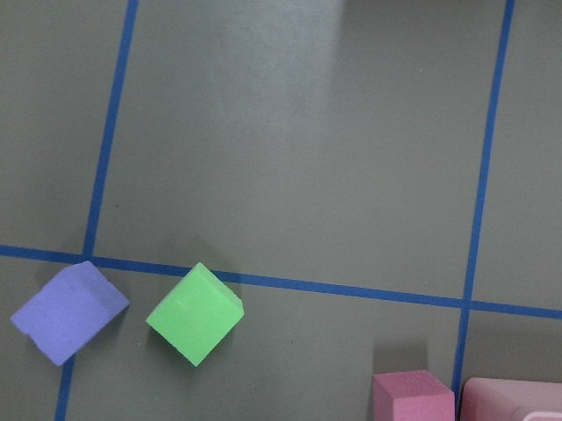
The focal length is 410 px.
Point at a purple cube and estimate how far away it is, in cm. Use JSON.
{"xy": [79, 302], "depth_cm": 34.1}
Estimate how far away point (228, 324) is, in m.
0.35
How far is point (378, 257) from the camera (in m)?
0.43
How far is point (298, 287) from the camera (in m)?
0.42
